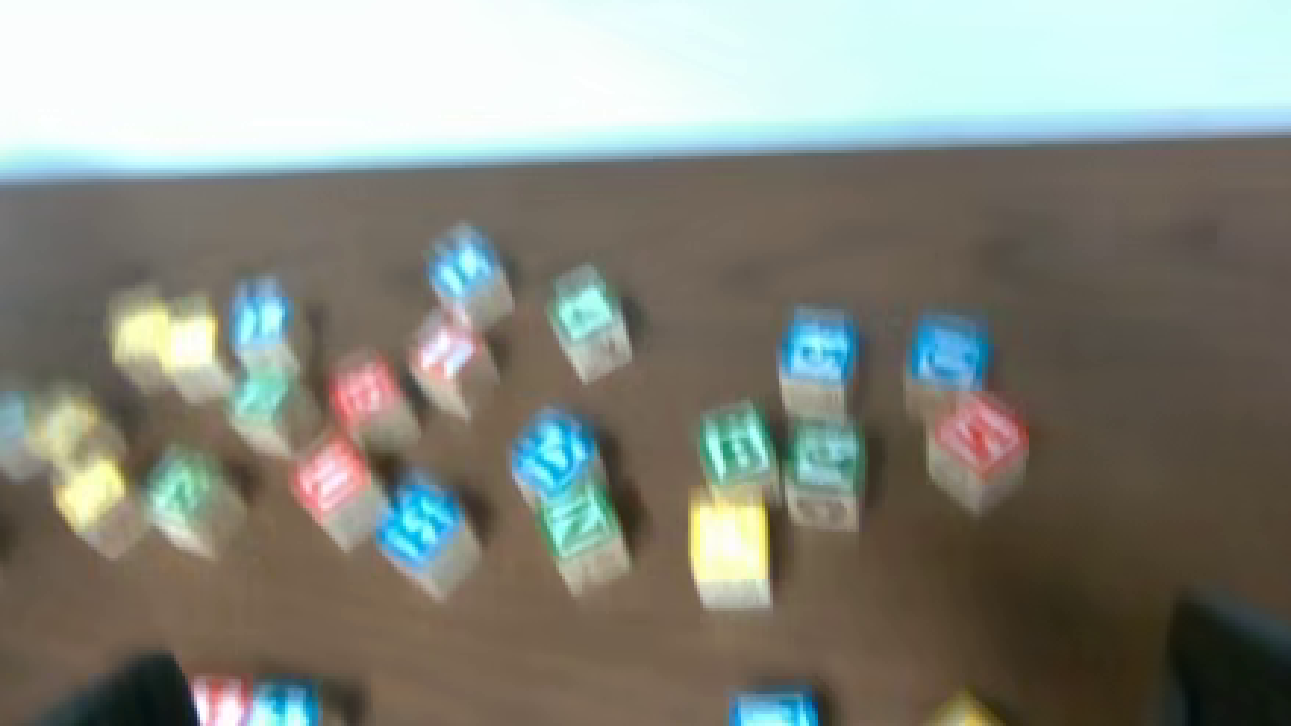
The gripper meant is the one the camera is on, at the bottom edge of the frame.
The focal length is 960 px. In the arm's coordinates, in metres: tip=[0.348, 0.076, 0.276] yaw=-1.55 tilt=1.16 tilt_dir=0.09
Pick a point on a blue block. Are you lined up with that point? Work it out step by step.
Blue block: pixel (951, 354)
Spot straight below the gripper: below the picture
Gap right in the picture ≈ 0.094 m
Gap up in the picture ≈ 0.243 m
Picture right, in the arm's axes = (cos(yaw), sin(yaw)) = (cos(-1.55), sin(-1.55)) = (0.021, -1.000)
Picture up, in the arm's axes = (-sin(yaw), cos(yaw)) = (1.000, 0.021)
Move = gap right × picture right + gap up × picture up = 0.094 × (0.021, -1.000) + 0.243 × (1.000, 0.021) = (0.245, -0.089) m
New position = tip + move = (0.348, 0.076) + (0.245, -0.089) = (0.593, -0.013) m
Length of the move = √(0.245² + (-0.089)²) = 0.261 m
Lined up (within 0.02 m)? 0.261 ≥ 0.02, so no
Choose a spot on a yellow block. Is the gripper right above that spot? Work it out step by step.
Yellow block: pixel (727, 518)
Spot straight below the gripper: below the picture
Gap right in the picture ≈ -0.009 m
Gap up in the picture ≈ 0.172 m
Picture right, in the arm's axes = (cos(yaw), sin(yaw)) = (cos(-1.55), sin(-1.55)) = (0.021, -1.000)
Picture up, in the arm's axes = (-sin(yaw), cos(yaw)) = (1.000, 0.021)
Move = gap right × picture right + gap up × picture up = -0.009 × (0.021, -1.000) + 0.172 × (1.000, 0.021) = (0.172, 0.013) m
New position = tip + move = (0.348, 0.076) + (0.172, 0.013) = (0.520, 0.089) m
Length of the move = √(0.172² + 0.013²) = 0.172 m
Lined up (within 0.02 m)? 0.172 ≥ 0.02, so no
